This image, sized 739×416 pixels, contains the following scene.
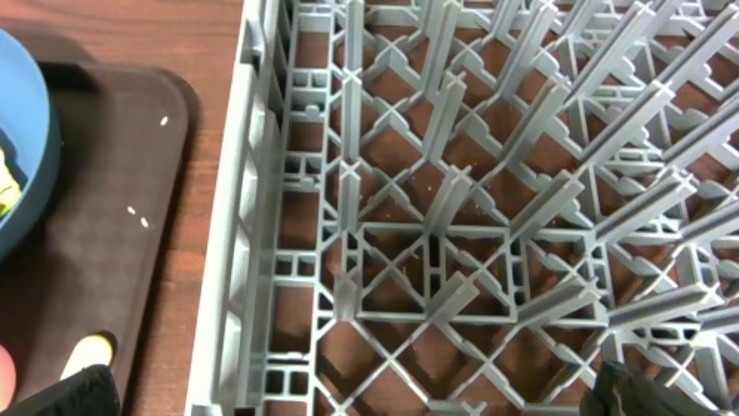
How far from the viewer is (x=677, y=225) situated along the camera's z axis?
0.995 ft

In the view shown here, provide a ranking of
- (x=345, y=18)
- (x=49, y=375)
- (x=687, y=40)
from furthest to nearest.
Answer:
1. (x=687, y=40)
2. (x=345, y=18)
3. (x=49, y=375)

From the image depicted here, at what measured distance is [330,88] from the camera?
1.085 ft

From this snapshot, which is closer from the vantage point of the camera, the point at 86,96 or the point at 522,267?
the point at 522,267

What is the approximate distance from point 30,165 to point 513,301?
320mm

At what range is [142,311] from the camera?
0.912ft

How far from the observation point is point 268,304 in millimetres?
270

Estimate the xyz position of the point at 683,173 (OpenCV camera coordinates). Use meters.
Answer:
(0.203, -0.022, 0.321)

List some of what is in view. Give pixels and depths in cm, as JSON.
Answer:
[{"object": "grey rack", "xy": [470, 231], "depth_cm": 29.5}, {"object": "brown tray", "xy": [129, 187], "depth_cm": 31.2}]

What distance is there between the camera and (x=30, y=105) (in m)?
0.311

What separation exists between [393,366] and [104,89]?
278mm

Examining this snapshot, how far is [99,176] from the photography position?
0.314 meters

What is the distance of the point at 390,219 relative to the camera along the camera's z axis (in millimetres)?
301

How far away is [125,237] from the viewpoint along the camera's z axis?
0.980 ft

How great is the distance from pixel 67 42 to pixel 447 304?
34.0 centimetres

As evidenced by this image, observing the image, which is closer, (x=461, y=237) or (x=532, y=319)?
(x=532, y=319)

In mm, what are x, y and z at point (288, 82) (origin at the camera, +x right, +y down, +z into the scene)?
(-55, -84, 322)

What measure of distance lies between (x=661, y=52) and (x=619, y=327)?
0.211 metres
